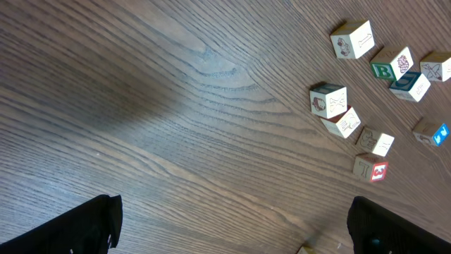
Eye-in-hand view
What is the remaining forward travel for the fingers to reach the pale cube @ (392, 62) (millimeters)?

212

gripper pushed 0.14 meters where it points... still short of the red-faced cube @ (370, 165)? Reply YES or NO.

YES

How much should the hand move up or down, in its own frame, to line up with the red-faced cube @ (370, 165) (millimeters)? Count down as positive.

122

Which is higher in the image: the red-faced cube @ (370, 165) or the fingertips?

the red-faced cube @ (370, 165)

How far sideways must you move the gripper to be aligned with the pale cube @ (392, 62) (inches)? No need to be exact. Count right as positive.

8

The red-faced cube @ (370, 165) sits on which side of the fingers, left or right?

right

